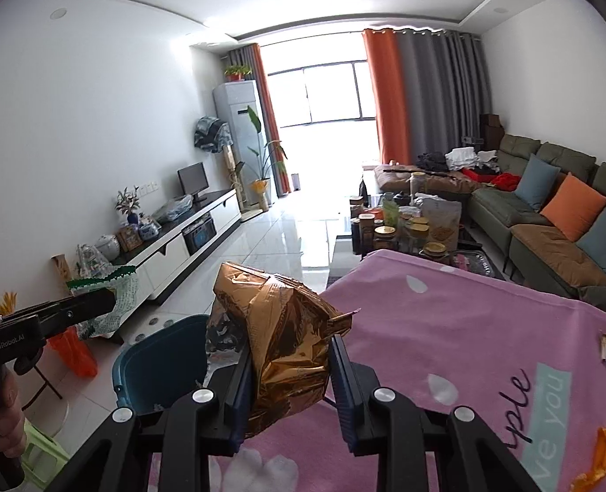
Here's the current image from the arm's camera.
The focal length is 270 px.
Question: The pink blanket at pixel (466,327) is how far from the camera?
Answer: approx. 25 centimeters

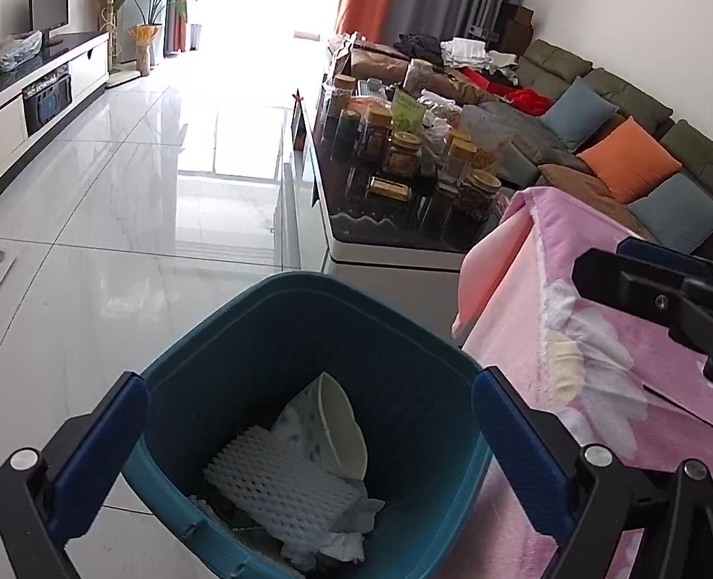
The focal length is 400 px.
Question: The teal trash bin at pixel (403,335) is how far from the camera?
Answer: approx. 29 centimeters

